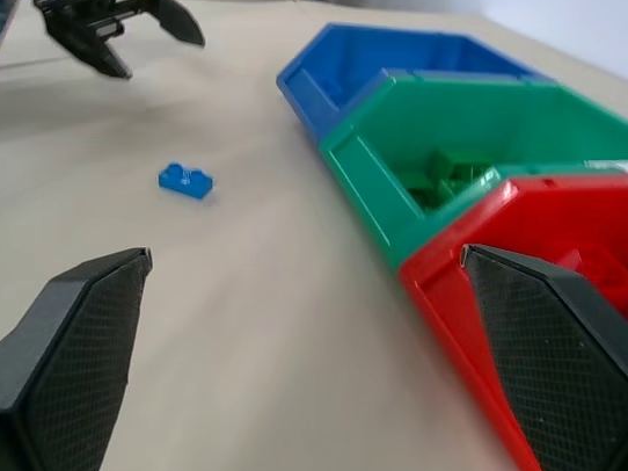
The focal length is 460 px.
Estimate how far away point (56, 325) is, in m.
0.065
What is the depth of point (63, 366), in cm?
6.2
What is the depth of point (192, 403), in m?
0.179
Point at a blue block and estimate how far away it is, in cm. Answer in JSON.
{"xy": [185, 181], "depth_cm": 28.8}
